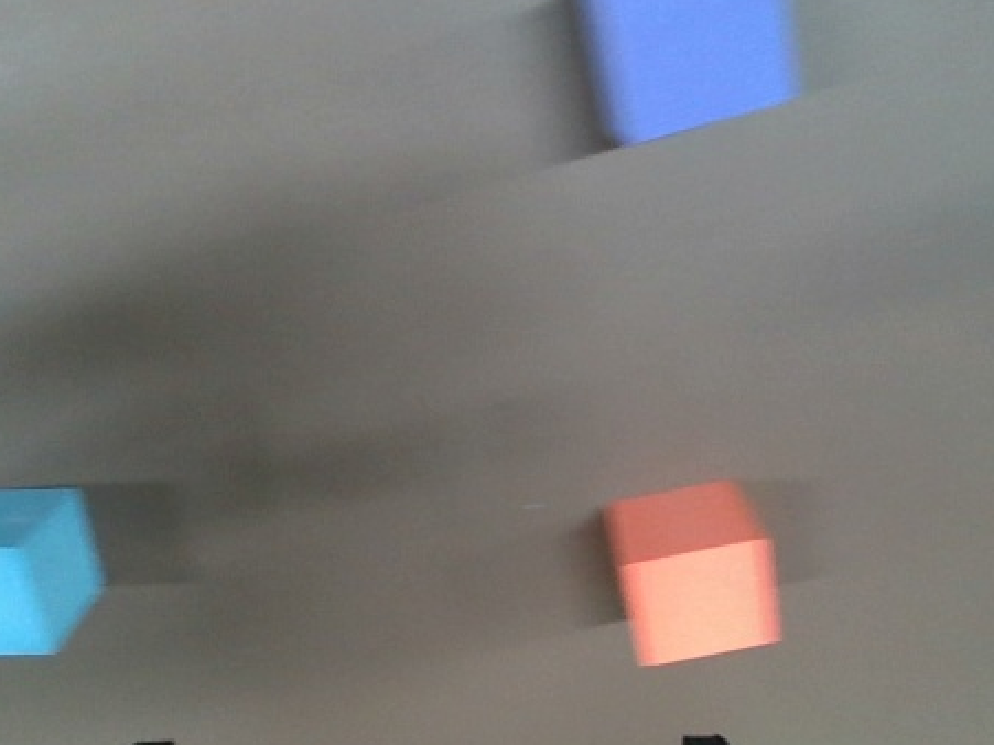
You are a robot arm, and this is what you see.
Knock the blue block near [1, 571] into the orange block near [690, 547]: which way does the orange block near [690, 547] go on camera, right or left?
right

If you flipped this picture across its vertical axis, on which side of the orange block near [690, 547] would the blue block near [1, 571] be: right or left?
right

